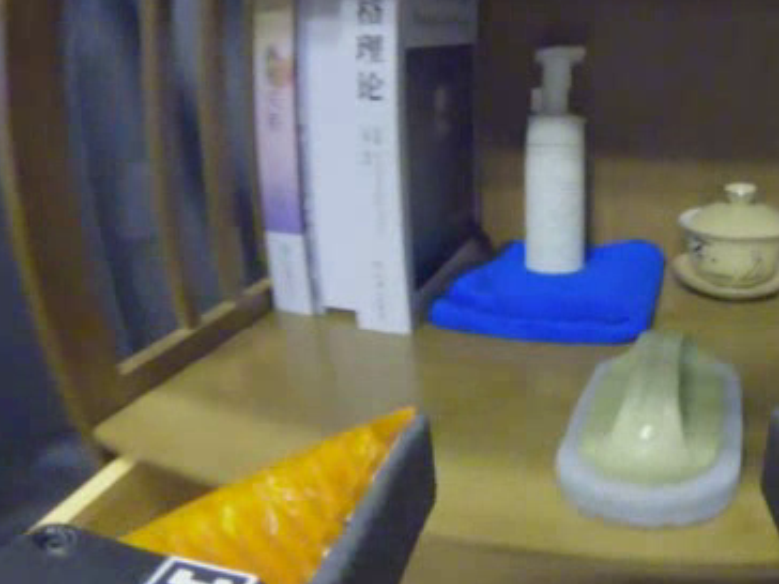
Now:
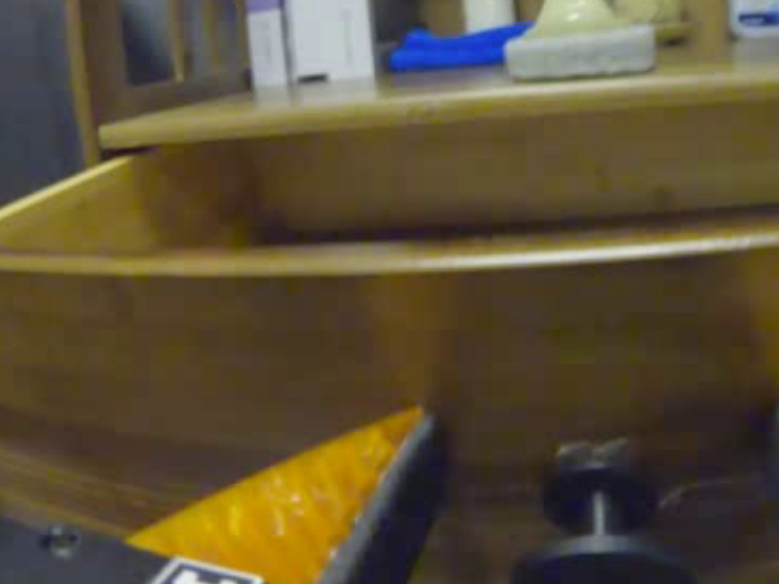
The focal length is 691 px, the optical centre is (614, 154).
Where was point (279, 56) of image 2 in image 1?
[303, 285]
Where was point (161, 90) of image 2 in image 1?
[158, 358]
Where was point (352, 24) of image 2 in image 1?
[384, 274]
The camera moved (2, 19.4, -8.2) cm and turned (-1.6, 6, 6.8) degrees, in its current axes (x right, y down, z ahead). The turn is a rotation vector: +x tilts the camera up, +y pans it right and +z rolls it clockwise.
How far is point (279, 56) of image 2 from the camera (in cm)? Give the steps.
Match in image 1: (303, 285)
Lens distortion: too large to triangulate
Depth by eye: about 46.9 cm
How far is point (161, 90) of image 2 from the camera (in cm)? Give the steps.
Match in image 1: (158, 358)
Lens distortion: too large to triangulate
Depth by eye: about 35.7 cm
